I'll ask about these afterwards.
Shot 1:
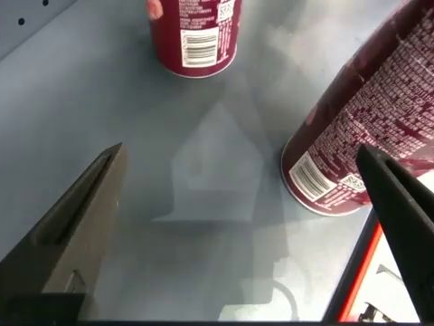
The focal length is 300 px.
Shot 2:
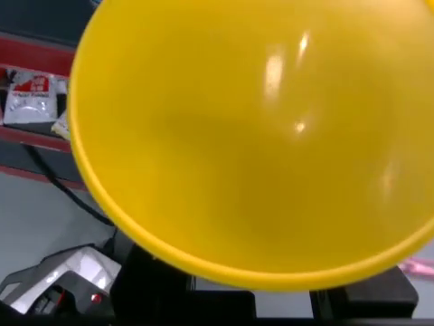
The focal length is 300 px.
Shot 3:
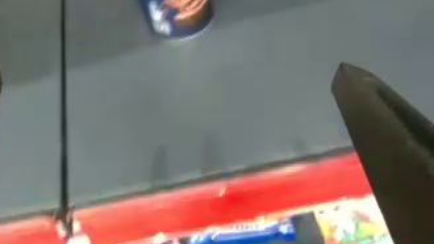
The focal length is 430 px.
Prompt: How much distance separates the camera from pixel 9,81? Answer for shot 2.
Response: 0.761 meters.

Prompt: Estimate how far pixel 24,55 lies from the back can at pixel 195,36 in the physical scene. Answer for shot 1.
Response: 0.142 meters.

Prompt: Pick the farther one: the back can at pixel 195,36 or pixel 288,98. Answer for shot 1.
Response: Pixel 288,98.

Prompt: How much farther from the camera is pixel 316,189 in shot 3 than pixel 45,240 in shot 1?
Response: 0.251 meters.

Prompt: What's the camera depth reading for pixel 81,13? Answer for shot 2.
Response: 0.361 meters.

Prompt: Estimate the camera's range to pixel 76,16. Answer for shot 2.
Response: 0.359 meters.

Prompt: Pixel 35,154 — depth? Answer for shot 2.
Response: 1.159 meters.

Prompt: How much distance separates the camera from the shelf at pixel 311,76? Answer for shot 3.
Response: 0.358 meters.

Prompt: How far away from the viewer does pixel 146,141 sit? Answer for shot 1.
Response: 0.213 meters.

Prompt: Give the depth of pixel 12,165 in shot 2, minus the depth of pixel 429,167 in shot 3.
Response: 1.064 meters.

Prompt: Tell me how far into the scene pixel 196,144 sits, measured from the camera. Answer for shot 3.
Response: 0.342 meters.

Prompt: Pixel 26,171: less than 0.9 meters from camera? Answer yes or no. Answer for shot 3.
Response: Yes.

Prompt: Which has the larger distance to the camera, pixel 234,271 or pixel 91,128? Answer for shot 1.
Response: Pixel 91,128.

